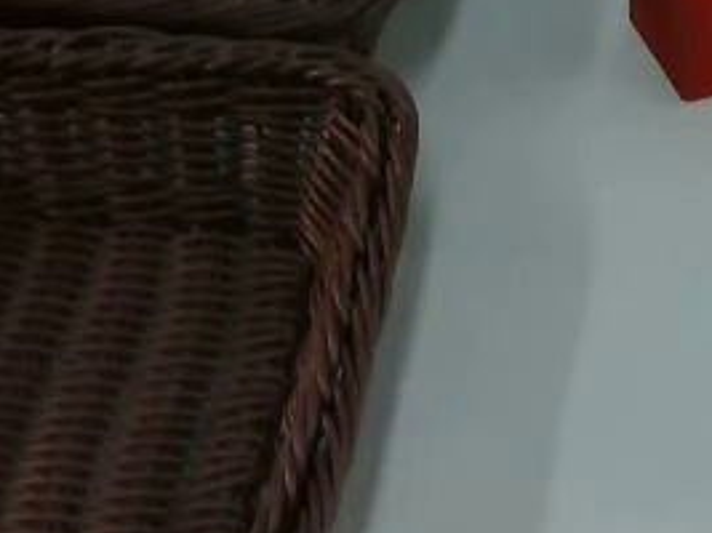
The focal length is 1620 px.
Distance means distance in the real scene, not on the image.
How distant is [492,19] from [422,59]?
3.1 centimetres

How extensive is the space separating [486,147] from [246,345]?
11.4 centimetres

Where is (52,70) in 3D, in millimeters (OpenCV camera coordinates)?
(-89, -58, 488)

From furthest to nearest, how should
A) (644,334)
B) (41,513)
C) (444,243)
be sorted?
(444,243), (644,334), (41,513)

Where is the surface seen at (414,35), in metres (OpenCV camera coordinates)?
(0.021, -0.081, 0.571)

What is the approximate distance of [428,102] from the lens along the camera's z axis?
21.59 inches

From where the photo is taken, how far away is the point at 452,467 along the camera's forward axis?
17.79 inches

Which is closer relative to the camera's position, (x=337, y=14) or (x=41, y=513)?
(x=41, y=513)

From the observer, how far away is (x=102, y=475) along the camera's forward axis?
0.448m

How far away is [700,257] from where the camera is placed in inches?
19.32

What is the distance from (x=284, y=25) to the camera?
0.485 metres

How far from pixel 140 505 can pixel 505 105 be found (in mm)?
191

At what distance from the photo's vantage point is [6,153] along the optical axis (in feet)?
1.664

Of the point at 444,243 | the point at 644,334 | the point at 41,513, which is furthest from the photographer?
the point at 444,243

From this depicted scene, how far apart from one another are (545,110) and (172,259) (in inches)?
5.37

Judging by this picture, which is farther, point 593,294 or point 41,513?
point 593,294

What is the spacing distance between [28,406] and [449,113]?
0.564 ft

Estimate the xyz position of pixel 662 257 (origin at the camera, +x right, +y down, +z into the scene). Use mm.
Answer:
(94, -3, 492)

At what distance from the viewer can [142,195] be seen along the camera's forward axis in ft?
1.652

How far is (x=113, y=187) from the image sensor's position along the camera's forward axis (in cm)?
50.4

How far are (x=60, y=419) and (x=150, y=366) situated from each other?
0.029 m

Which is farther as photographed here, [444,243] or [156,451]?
[444,243]

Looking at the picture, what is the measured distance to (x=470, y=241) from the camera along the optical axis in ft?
1.659
